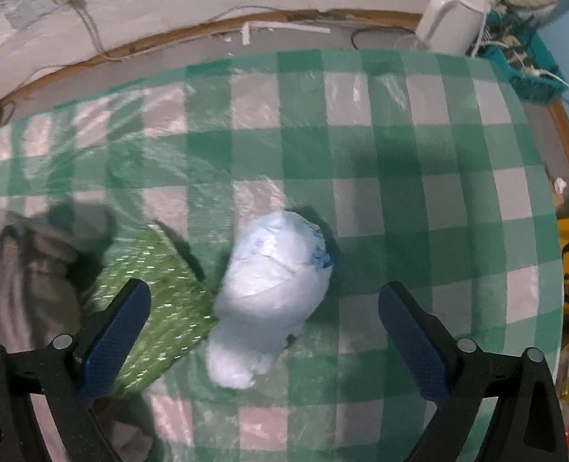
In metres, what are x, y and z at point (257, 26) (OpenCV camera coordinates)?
(-0.061, -0.527, 0.596)

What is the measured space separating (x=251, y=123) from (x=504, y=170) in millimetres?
180

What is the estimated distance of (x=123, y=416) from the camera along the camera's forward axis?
145 millimetres

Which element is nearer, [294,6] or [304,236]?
[304,236]

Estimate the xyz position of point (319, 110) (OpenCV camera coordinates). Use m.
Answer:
(0.023, -0.075, 0.166)

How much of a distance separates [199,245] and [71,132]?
132mm

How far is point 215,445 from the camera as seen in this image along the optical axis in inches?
5.66

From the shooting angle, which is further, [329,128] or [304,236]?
[329,128]

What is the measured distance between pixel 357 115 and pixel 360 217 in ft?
0.21

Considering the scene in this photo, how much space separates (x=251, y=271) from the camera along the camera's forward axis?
124mm

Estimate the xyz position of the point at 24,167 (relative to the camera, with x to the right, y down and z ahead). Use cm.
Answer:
(-21.4, -4.7, 15.8)

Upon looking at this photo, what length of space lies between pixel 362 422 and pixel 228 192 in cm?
16.9

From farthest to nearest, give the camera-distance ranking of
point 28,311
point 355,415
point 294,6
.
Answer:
1. point 294,6
2. point 355,415
3. point 28,311

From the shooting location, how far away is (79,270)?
0.516ft

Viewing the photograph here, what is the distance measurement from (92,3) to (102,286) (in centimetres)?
72.1

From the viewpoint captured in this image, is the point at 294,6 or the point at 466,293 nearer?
the point at 466,293

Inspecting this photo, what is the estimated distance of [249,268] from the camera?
12.4 centimetres

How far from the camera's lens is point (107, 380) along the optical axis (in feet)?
0.22

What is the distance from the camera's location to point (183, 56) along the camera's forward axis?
60.2 cm

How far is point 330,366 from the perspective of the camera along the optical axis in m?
0.15

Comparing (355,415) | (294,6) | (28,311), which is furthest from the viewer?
(294,6)

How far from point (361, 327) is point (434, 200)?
0.296ft

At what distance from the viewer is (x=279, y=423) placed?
0.15 m
